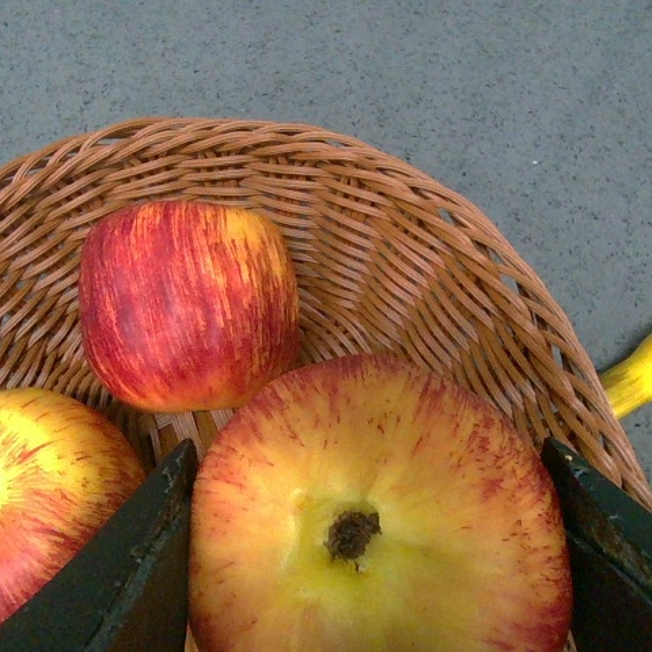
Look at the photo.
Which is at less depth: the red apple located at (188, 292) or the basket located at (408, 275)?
red apple
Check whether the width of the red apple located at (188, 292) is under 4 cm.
No.
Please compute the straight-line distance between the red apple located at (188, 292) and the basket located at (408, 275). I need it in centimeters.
8.5
